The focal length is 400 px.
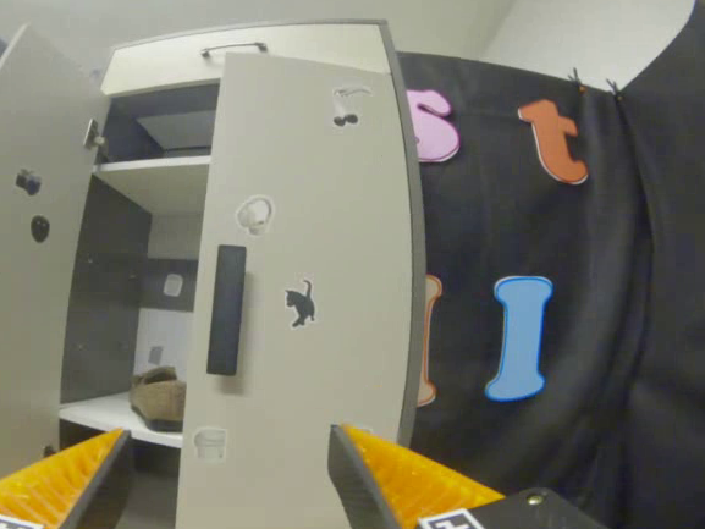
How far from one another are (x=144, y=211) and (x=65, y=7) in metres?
1.710

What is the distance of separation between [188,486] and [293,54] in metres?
0.720

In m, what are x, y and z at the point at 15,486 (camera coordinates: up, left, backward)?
(-0.076, 0.090, -0.064)

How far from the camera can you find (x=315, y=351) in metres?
0.435

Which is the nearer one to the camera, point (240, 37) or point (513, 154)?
point (240, 37)

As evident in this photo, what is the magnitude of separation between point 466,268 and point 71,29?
224.4 centimetres

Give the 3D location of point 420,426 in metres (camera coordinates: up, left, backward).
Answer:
(-0.396, -0.174, -0.800)

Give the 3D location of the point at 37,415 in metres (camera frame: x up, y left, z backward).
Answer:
(-0.247, 0.416, -0.372)

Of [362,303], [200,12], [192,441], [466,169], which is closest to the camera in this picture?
[192,441]

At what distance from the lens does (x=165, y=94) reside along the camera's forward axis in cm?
55.4

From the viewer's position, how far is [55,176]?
412 millimetres

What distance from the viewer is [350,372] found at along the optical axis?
0.443 meters

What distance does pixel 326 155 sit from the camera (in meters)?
0.480

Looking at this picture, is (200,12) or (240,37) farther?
(200,12)

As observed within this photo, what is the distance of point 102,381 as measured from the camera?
0.584 m

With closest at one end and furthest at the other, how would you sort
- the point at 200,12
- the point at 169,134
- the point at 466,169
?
the point at 169,134, the point at 466,169, the point at 200,12

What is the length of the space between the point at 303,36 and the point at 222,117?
0.950ft

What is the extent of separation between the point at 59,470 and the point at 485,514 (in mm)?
126

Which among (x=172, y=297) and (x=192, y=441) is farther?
(x=172, y=297)

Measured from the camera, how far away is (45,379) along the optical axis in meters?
0.400

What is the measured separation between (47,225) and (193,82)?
1.150 feet

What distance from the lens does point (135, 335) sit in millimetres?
715

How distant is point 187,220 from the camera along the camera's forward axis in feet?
2.593
